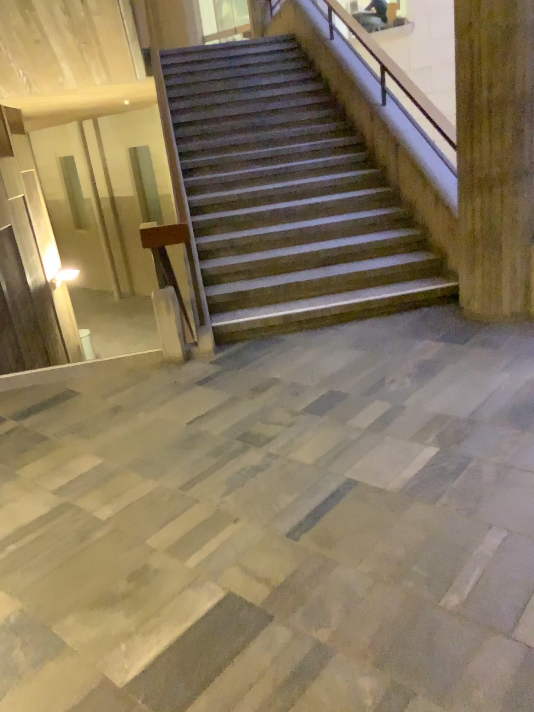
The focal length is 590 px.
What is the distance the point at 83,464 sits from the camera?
2.93m

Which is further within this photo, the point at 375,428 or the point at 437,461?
the point at 375,428

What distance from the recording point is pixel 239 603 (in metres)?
1.91

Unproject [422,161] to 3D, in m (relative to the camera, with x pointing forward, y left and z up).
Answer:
(4.93, -1.32, 1.57)

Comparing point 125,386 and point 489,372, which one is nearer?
point 489,372

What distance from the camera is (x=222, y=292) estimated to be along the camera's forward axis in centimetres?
469

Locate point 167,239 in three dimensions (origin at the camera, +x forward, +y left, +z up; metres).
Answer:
(3.96, 0.67, 0.74)

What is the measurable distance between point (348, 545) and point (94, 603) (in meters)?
0.90

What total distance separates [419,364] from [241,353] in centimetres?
126

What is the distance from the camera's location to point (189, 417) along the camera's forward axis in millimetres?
3275

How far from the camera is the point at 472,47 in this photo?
140 inches

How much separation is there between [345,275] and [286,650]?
3428mm

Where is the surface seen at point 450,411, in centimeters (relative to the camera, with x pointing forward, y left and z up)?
(294, -93, -32)

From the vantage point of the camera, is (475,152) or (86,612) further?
(475,152)

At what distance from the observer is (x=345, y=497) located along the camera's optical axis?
2391 millimetres

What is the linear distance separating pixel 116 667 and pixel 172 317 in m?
2.68

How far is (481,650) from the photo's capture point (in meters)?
1.63

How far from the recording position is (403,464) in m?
2.56

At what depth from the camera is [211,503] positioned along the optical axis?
2.47 m

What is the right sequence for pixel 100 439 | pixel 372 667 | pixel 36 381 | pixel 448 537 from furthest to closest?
pixel 36 381, pixel 100 439, pixel 448 537, pixel 372 667

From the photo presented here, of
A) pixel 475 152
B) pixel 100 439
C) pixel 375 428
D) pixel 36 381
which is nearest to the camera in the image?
pixel 375 428

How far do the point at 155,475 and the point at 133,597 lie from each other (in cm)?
79

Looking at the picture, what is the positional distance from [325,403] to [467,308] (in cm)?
157
